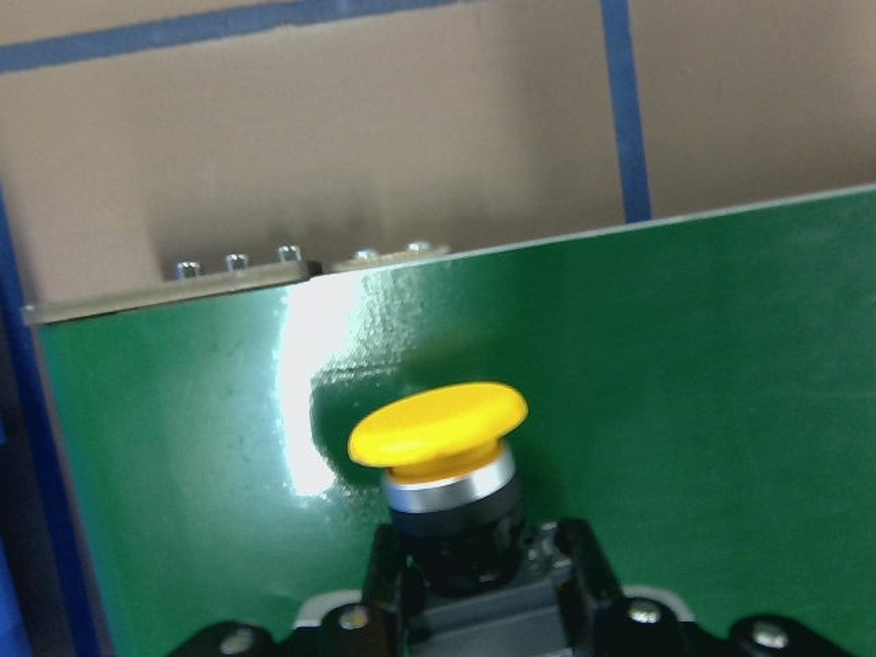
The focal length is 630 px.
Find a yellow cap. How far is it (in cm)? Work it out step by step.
Pixel: (440, 427)
Opposite edges: (351, 456), (525, 413)
Apparent size = √((525 − 351)² + (456 − 413)²) = 179 px
True size ≈ 4.2 cm
Depth = focal length × true size / apparent size = 630 × 4.2 / 179 = 14.8 cm
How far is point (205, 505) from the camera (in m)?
0.180
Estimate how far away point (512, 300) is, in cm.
17.4
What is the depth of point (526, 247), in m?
0.173
